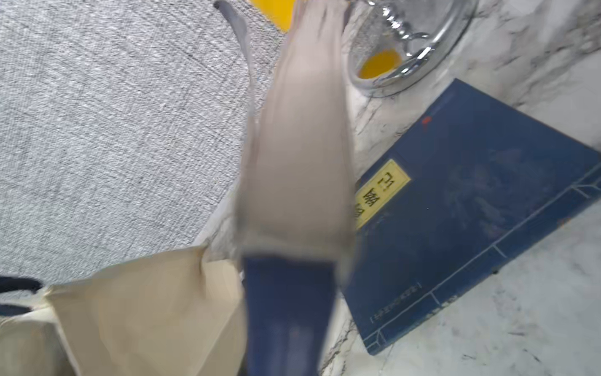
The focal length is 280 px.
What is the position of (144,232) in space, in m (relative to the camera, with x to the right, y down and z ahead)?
(-0.405, 0.108, 0.698)

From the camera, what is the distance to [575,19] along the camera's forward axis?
21.3 cm

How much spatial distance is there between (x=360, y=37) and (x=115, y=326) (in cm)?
41.3

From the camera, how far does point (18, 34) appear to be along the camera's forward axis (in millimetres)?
415

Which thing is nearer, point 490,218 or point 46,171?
point 490,218

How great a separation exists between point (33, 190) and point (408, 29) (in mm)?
748

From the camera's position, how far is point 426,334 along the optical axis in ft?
0.676

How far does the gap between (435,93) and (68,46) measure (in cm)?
55.4

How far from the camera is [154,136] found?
565 mm

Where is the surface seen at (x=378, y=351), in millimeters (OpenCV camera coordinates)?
(59, 119, 223)

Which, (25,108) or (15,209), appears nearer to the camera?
(25,108)

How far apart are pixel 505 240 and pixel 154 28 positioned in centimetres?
54.3

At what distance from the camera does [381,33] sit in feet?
1.154

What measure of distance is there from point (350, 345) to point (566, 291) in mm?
151

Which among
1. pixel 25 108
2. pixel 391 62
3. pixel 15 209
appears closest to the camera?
pixel 391 62

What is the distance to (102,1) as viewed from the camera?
16.68 inches

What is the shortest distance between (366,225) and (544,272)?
12.8cm

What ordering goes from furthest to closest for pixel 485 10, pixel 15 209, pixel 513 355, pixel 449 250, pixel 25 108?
pixel 15 209
pixel 25 108
pixel 485 10
pixel 449 250
pixel 513 355

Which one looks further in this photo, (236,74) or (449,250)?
(236,74)

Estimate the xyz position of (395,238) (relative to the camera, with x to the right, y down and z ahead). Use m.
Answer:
(0.078, 0.040, 0.244)

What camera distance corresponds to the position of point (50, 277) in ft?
2.327

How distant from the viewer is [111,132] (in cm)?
53.7

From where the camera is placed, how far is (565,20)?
8.60 inches
